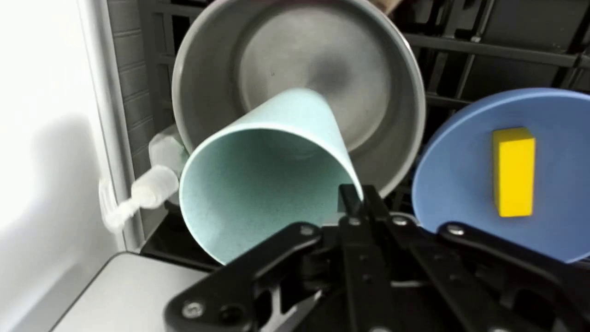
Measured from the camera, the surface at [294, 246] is 110 mm away.
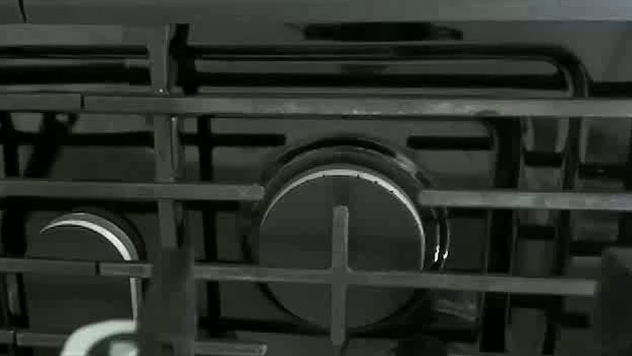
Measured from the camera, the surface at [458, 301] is 478 mm away.
